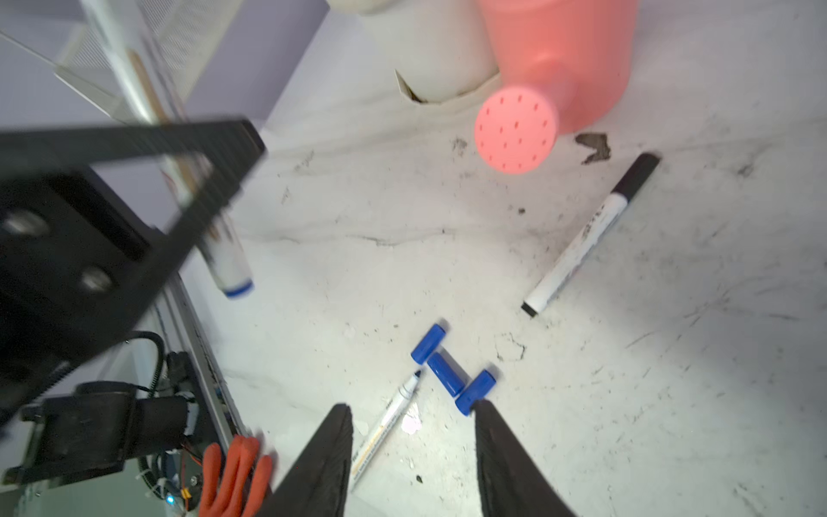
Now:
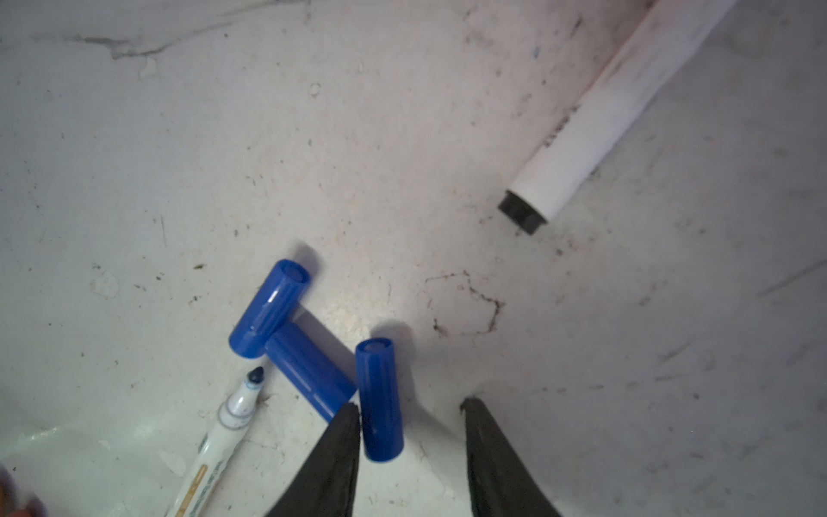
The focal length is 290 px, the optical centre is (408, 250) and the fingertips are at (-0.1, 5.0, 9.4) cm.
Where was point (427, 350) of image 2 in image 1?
[494, 367]
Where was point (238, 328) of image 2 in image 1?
[414, 350]
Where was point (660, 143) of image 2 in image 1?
[580, 288]
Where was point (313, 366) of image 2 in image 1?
[446, 372]
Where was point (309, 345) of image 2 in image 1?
[444, 363]
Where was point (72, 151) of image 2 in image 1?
[349, 276]
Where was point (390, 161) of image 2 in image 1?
[480, 289]
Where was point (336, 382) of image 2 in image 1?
[455, 381]
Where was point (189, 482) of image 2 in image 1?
[372, 438]
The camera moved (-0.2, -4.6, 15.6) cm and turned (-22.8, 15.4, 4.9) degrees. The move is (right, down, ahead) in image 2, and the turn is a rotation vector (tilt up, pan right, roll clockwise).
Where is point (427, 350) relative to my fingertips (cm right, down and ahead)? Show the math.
In image 1: (494, 367)
Lens distortion: small
With the camera's turn undone = (494, 367) rotated by (22.8, -15.4, -4.9) degrees = (414, 240)
Parallax in y = 240 - 350 = -110 px
Pixels from centre = 240 - 250 = -10 px
Depth = (focal length * move down - pixels from centre * move ahead) / parallax = (290 * (-4.6) - (-10) * 15.6) / (-110) = (-1334 - (-156)) / (-110) = -1178 / (-110) = 10.7 cm
Right of the camera: about 0.7 cm
Down from the camera: about 3.4 cm
From the fingertips = (right, down, depth) - fingertips = (0.7, 3.4, 10.7) - (-0.1, 5.0, 9.4) = (0.8, -1.6, 1.3) cm
Would closing now pinch that exact spot? no
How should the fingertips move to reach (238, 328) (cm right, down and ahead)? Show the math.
In image 1: (414, 350)
Lens distortion: small
With the camera's turn undone = (414, 350) rotated by (22.8, -15.4, -4.9) degrees = (339, 234)
Parallax in x = 339 - 238 = 101 px
Pixels from centre = 339 - 408 = -69 px
Depth = (focal length * move right - pixels from centre * move ahead) / parallax = (290 * (-0.2) - (-69) * 15.6) / 101 = (-58 - (-1076.4)) / 101 = 1018.4 / 101 = 10.1 cm
Right of the camera: about -5.9 cm
Down from the camera: about 2.5 cm
From the fingertips = (right, down, depth) - fingertips = (-5.9, 2.5, 10.1) - (-0.1, 5.0, 9.4) = (-5.8, -2.5, 0.7) cm
Would closing now pinch that exact spot? no
